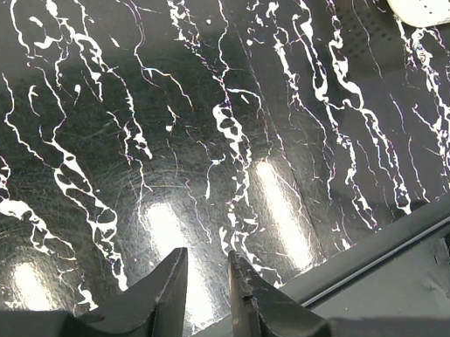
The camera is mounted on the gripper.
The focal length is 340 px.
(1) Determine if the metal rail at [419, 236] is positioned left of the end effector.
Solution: No
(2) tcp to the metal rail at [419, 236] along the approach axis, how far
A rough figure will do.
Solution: Roughly 18 cm
